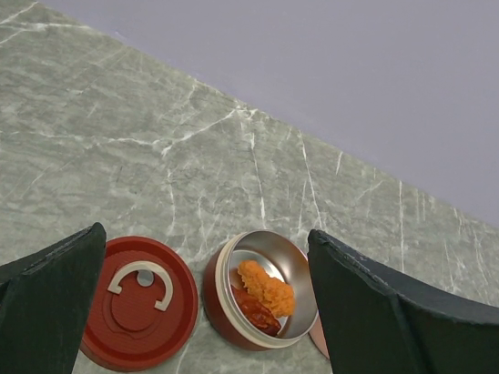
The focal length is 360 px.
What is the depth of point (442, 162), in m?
0.646
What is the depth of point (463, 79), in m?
0.510
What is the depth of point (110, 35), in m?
0.484
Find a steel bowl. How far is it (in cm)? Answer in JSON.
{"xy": [280, 257], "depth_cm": 39.1}
